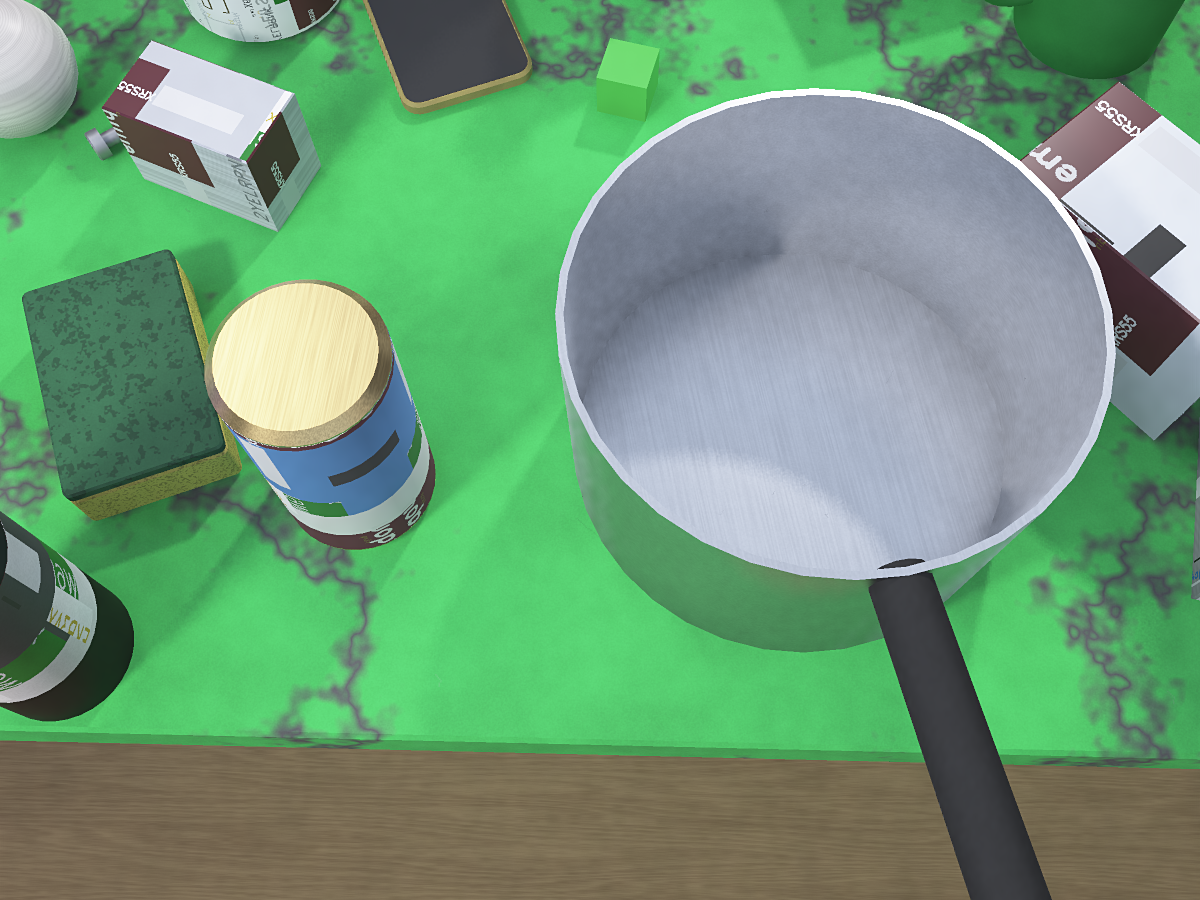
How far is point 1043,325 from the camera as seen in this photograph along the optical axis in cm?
48.1

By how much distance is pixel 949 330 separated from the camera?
55.4cm

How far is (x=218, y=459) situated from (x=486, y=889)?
712 mm

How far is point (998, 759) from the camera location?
364mm

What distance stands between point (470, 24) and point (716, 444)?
0.864ft

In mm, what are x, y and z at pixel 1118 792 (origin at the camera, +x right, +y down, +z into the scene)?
(488, 322, 1129)

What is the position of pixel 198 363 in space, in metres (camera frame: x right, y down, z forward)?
(-0.174, -0.037, 0.520)

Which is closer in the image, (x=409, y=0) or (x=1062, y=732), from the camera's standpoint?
(x=1062, y=732)

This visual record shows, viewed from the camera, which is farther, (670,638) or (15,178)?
(15,178)

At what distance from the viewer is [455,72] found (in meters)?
0.609

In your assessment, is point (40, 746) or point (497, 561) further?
point (40, 746)

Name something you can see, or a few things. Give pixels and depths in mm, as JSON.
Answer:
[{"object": "sponge", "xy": [127, 385], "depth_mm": 516}, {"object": "pot", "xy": [836, 395], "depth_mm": 541}]

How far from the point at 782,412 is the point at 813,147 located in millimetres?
116

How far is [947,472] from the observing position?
0.526 m

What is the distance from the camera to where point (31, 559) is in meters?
0.417

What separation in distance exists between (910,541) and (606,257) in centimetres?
17.7

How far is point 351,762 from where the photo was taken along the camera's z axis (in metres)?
1.146

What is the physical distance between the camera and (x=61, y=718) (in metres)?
0.489
